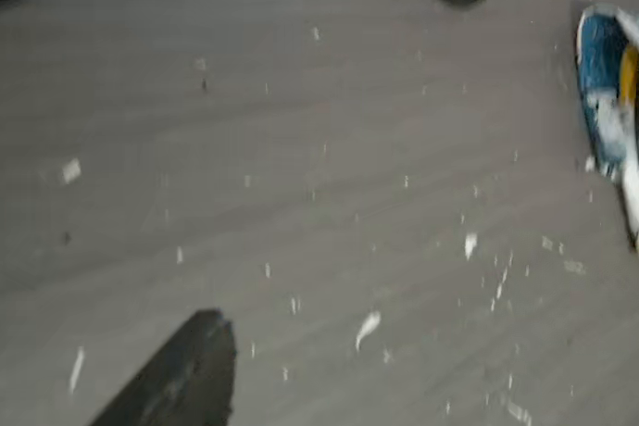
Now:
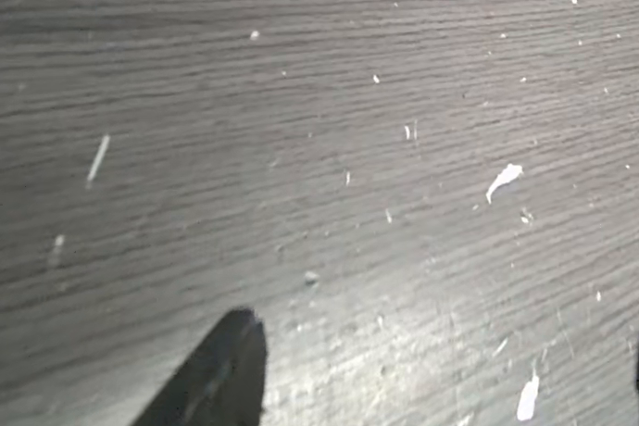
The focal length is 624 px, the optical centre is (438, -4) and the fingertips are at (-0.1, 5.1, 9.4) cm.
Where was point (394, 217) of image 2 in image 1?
[289, 373]
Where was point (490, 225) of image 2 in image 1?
[360, 366]
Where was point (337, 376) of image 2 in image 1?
out of view
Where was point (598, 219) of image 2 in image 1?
[441, 346]
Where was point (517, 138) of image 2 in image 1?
[375, 293]
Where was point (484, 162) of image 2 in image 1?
[352, 318]
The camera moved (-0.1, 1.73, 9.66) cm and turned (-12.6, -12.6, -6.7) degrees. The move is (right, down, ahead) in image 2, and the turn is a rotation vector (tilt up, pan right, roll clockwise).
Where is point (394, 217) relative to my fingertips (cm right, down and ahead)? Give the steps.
In image 1: (289, 373)
Lens distortion: small, but non-square pixels can throw off triangulation
Estimated depth ≈ 17.2 cm
Right of the camera ≈ -1.2 cm
Down from the camera ≈ 5.7 cm
Offset = (right, down, depth) - fingertips = (-1.2, 5.7, 17.2) - (-0.1, 5.1, 9.4) = (-1.1, 0.6, 7.8) cm
Between the fingers? no
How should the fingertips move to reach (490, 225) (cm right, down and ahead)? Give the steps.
In image 1: (360, 366)
Lens distortion: small, but non-square pixels can throw off triangulation
Estimated depth ≈ 18.9 cm
Right of the camera ≈ 1.6 cm
Down from the camera ≈ 6.5 cm
Offset = (right, down, depth) - fingertips = (1.6, 6.5, 18.9) - (-0.1, 5.1, 9.4) = (1.7, 1.4, 9.5) cm
Between the fingers? no
